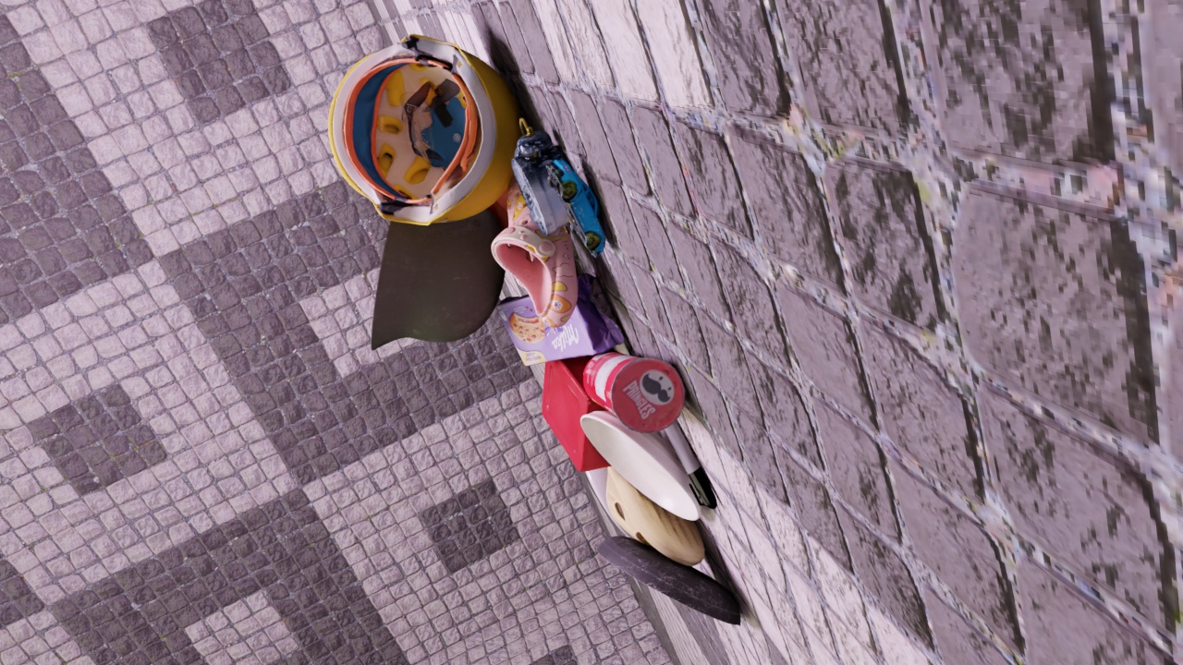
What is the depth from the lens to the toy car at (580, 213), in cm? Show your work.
Edges: (555, 158), (603, 251)
Physical size parallel to the image plane ≈ 10.2 cm
Size in the image = √((603 - 555)² + (251 - 158)²) = 105 px
Focal length ≈ 850 px
Distance = focal length × physical size / size in the image = 850 × 10.2 / 105 = 82.6 cm
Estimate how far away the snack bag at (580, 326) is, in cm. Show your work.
Edges: (519, 354), (616, 323)
Physical size parallel to the image plane ≈ 12.8 cm
Size in the image = √((616 - 519)² + (354 - 323)²) = 102 px
Distance = focal length × physical size / size in the image = 850 × 12.8 / 102 = 106.7 cm
